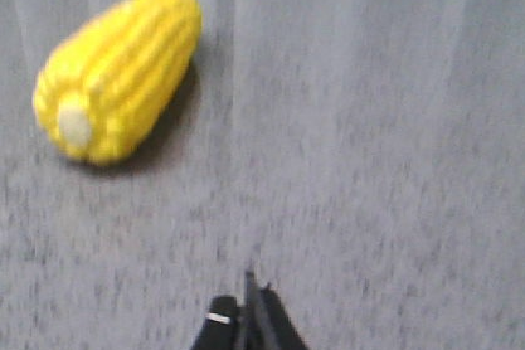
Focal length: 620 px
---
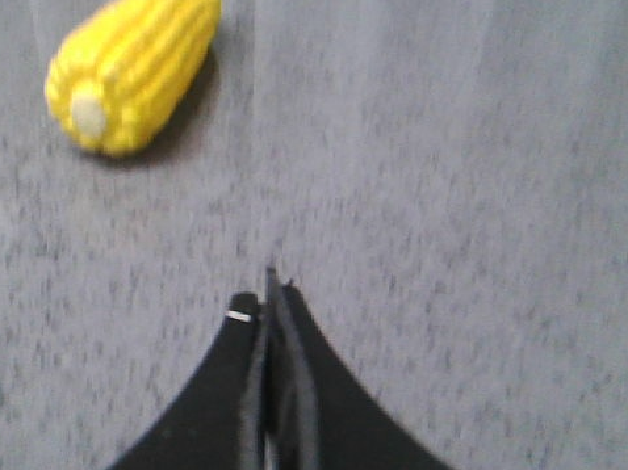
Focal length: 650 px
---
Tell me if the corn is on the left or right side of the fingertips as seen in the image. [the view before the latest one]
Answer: left
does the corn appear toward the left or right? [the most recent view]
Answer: left
